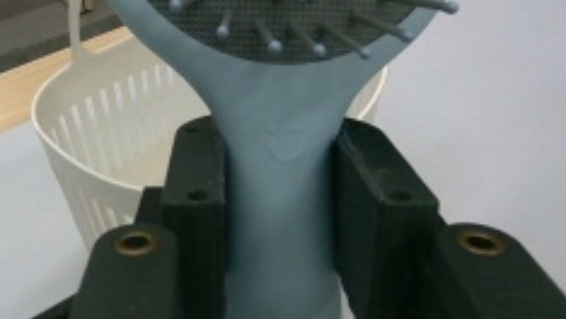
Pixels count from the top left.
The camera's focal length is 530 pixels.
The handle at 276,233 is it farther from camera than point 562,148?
no
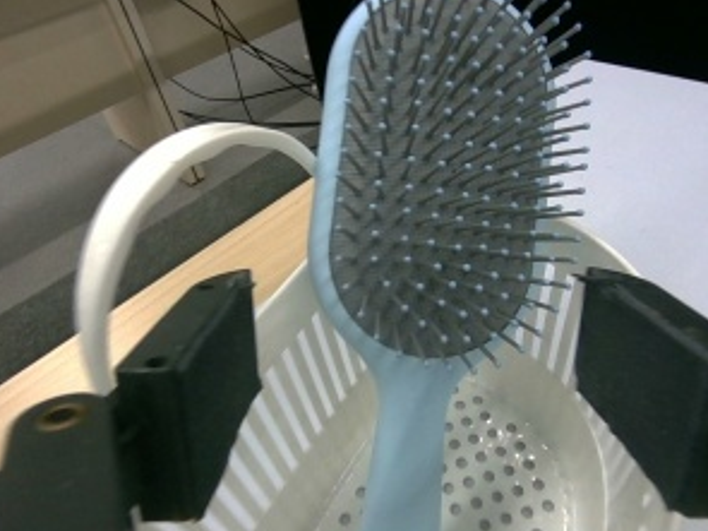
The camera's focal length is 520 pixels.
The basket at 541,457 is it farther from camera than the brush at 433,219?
yes
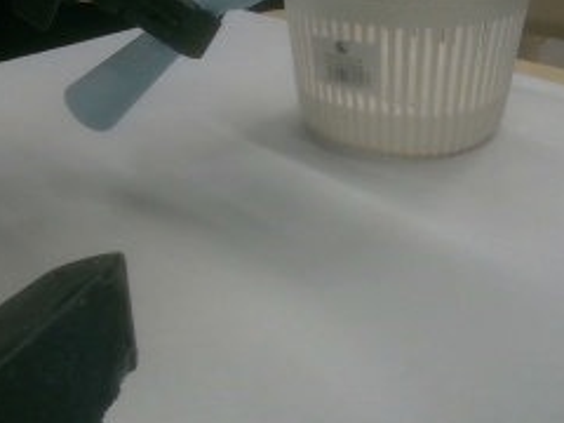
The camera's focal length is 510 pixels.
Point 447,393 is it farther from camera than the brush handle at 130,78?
no
